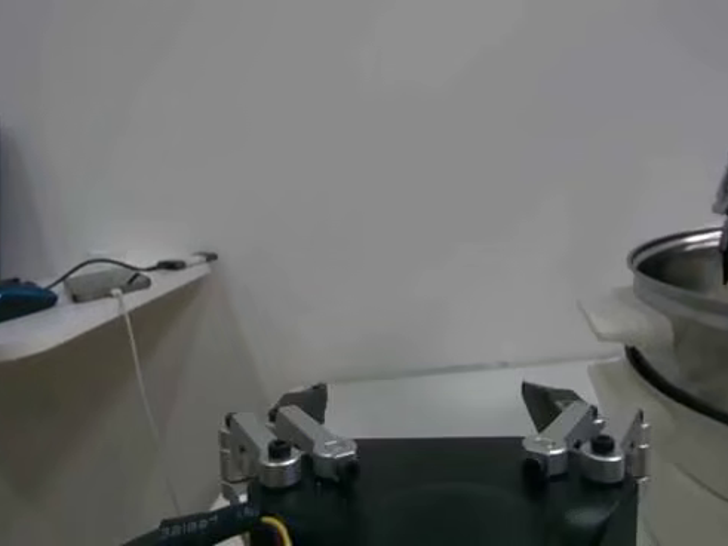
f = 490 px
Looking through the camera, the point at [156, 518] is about 857mm away.
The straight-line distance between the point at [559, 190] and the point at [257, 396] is 553mm.
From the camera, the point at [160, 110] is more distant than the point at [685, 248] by 289mm.
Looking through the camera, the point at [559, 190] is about 649mm away.
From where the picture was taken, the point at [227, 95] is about 686mm away.
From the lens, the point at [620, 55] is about 600mm away.
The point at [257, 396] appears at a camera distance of 787mm.
